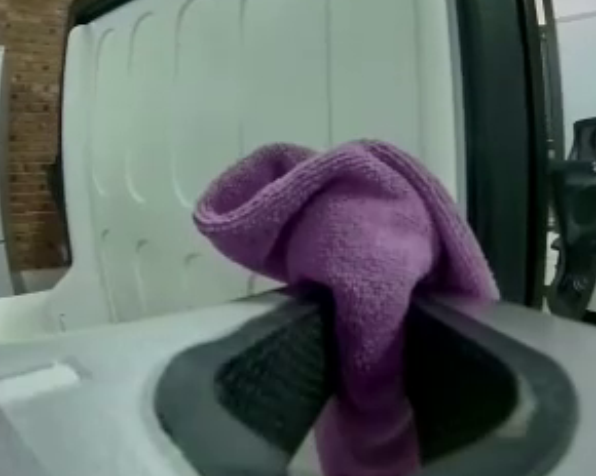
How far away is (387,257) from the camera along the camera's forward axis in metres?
0.084

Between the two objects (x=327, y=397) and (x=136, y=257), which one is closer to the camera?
(x=327, y=397)

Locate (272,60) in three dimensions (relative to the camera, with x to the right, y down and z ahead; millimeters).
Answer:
(-18, -98, 157)

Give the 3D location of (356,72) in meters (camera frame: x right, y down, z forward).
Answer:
(0.027, -0.081, 0.135)

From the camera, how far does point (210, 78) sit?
0.597 ft

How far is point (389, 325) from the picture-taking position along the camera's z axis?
9.5 cm

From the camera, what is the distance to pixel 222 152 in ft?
0.629

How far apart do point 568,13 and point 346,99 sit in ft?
7.627

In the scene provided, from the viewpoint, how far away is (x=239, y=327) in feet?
0.270

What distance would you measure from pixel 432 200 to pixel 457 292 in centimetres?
3.4

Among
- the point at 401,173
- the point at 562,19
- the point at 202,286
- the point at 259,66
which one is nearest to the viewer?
the point at 401,173

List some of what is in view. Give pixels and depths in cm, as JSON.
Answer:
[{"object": "door", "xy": [262, 132], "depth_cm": 17.3}, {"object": "cloth", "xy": [346, 255], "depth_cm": 8.7}]

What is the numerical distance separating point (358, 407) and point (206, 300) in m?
0.150

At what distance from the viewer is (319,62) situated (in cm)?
14.3

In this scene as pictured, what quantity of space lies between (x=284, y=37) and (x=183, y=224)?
5.71 inches

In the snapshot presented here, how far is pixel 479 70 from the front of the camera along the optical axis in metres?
0.102

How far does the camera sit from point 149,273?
263mm

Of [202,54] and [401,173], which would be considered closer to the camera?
[401,173]
